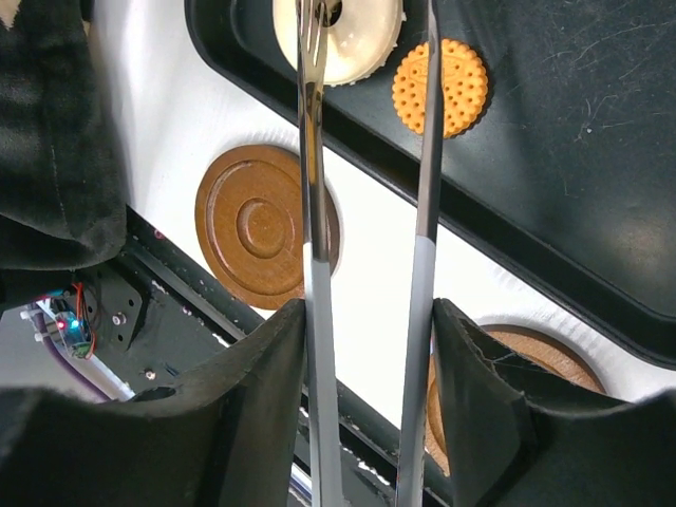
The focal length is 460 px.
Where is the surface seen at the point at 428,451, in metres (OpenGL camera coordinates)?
(0.056, -0.123, -0.278)

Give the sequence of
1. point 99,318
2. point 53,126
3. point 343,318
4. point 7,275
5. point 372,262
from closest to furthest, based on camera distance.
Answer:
point 372,262 → point 343,318 → point 53,126 → point 7,275 → point 99,318

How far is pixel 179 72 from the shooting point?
1.046ft

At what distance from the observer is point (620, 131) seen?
199mm

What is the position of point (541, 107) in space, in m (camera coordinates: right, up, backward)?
(0.098, 0.071, -0.213)

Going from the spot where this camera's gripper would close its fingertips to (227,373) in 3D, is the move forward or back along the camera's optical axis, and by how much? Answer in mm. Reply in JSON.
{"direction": "back", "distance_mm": 62}

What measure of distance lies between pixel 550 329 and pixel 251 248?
0.637 ft

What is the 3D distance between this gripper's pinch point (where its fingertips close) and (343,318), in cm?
15.2

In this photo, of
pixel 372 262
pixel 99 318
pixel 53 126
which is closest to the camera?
pixel 372 262

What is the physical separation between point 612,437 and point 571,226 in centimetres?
20.2

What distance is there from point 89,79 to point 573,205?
32.1cm

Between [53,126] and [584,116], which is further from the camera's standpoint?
[53,126]

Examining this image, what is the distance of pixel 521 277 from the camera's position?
21.3 cm

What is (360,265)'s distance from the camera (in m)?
0.283

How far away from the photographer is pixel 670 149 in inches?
7.52

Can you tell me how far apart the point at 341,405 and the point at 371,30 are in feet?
0.777

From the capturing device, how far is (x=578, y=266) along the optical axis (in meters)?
0.220

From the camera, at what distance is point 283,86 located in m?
0.271

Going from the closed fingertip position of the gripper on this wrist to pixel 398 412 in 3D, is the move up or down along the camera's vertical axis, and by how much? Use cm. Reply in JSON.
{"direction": "down", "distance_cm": 8.6}

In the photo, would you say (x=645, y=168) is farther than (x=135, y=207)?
No

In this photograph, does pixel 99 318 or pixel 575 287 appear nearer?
pixel 575 287

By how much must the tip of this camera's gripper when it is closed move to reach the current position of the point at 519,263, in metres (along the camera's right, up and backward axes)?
(0.077, 0.012, -0.064)

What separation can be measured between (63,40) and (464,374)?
34.7 cm

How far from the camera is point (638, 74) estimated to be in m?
0.191

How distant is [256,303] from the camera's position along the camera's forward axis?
1.043 feet

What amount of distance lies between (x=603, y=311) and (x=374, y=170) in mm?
132

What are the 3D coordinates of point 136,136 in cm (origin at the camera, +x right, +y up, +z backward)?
(-14.9, 8.7, -35.2)
